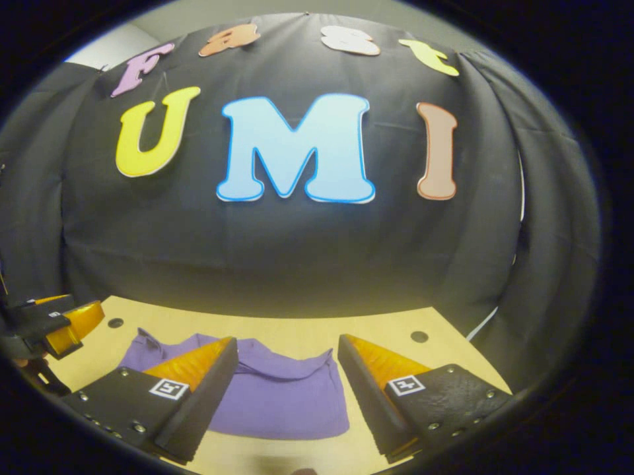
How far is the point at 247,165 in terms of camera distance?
0.41m

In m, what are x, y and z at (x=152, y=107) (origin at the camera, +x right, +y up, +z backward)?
(-0.436, 0.427, -0.344)

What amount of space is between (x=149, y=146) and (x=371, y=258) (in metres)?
0.65

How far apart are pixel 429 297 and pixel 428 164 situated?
40.7 cm

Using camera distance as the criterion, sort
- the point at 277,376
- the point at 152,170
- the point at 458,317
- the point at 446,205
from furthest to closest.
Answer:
the point at 458,317
the point at 446,205
the point at 152,170
the point at 277,376

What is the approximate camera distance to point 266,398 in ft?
0.78

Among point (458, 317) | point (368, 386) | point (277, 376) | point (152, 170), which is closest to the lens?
point (368, 386)

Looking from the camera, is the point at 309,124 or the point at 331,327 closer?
the point at 309,124

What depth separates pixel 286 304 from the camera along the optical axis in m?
0.49

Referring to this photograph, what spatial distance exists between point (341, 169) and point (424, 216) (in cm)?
23.8

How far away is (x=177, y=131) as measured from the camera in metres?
0.37

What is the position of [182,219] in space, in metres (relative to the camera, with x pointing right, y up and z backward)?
(-0.311, 0.051, -0.421)

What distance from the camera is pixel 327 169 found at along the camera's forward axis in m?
0.41

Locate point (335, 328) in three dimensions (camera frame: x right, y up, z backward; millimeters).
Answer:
(51, -244, -463)

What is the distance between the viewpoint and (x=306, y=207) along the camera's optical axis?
0.43 m

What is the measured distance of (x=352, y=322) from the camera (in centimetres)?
48.7

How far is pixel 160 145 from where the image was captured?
373 mm

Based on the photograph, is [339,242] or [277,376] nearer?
[277,376]

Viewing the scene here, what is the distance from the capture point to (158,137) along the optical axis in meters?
0.37

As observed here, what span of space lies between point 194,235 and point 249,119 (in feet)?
1.08

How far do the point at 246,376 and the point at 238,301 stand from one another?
229mm

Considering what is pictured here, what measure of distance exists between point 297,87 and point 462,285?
746 mm
